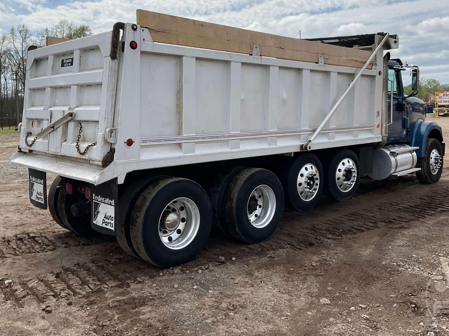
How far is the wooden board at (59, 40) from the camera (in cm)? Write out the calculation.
Opposite edges: (45, 39), (71, 39)
Actual span ~ 36.5 cm
Span in the image = 71 - 45 = 26 px
Focal length ~ 420 px
Distance = focal length * actual span / span in the image = 420 * 36.5 / 26 = 589.6 cm
